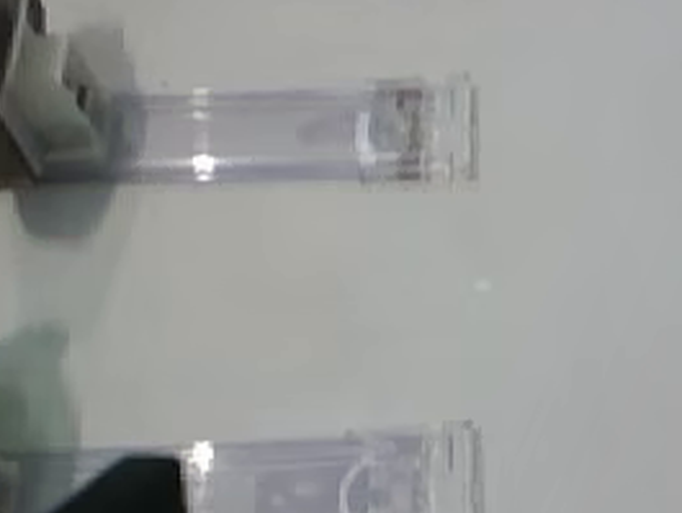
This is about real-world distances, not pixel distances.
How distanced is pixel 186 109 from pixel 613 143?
142 mm

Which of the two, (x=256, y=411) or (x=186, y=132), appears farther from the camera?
(x=186, y=132)

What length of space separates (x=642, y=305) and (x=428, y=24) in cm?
13.1

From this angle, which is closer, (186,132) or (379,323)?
(379,323)

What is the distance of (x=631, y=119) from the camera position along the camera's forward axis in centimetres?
40.3

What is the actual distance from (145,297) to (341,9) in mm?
126

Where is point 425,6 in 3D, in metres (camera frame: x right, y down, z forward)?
(0.030, -0.087, 0.440)

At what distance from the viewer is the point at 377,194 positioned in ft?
1.315

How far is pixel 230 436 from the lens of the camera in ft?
1.194

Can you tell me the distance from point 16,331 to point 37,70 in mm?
77

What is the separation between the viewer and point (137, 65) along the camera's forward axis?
0.441 meters

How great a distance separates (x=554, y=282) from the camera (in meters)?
0.375

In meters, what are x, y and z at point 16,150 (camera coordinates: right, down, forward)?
(-0.097, -0.032, 0.398)

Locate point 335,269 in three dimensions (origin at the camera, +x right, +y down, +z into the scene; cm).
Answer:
(-0.1, 0.4, 38.8)

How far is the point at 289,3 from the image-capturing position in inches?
17.63

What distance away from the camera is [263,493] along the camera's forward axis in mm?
354

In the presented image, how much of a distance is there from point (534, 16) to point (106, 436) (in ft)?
0.650

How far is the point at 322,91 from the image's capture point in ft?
1.396

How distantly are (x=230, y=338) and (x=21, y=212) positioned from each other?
8.4 centimetres

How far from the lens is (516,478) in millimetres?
345
